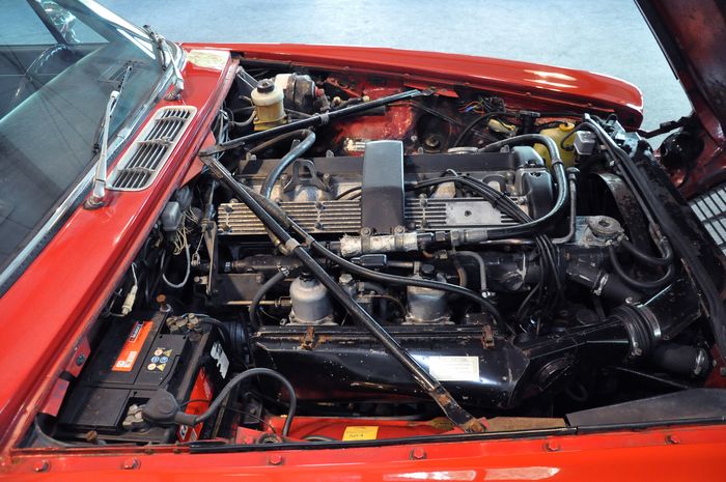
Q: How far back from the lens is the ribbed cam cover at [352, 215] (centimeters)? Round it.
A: 143
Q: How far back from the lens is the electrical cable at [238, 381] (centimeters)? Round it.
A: 119
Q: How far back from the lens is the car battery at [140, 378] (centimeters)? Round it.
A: 120
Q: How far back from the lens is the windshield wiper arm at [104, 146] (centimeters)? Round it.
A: 136
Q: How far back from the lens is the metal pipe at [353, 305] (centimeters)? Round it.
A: 128
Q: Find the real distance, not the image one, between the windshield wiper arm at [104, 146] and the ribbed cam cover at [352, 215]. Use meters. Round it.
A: 0.47
